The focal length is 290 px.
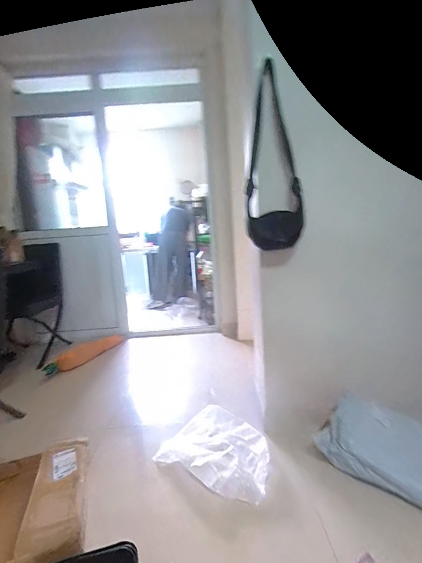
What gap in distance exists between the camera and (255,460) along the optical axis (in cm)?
106.0

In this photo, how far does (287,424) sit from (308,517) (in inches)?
13.92

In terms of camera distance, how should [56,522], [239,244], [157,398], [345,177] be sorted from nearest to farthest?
1. [56,522]
2. [345,177]
3. [239,244]
4. [157,398]

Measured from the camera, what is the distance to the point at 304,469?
107.9cm

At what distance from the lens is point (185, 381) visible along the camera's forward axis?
2.42m

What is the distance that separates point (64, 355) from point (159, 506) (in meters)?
1.20

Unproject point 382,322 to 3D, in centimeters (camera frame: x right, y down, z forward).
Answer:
(72.8, 17.5, 124.6)

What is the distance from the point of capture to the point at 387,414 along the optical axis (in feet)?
3.29

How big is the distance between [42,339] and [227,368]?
1.48 meters

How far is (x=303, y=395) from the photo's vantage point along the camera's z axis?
4.277ft

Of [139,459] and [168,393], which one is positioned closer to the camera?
[139,459]

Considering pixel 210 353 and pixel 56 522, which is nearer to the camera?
pixel 56 522

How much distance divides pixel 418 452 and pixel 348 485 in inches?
10.23

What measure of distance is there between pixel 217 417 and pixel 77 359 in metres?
1.12

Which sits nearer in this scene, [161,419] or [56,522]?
[56,522]

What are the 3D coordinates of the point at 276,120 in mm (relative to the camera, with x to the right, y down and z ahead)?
(237, -578, 1054)

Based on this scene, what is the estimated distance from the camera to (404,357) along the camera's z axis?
1.23 m

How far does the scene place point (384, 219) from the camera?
1.15 meters

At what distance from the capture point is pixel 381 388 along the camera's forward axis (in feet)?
4.10

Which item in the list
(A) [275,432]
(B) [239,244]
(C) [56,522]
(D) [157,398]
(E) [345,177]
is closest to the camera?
(C) [56,522]

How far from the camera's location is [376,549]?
833 mm

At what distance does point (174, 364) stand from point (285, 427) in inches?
54.74

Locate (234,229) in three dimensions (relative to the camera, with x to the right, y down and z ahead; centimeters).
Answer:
(17.3, -38.2, 216.6)
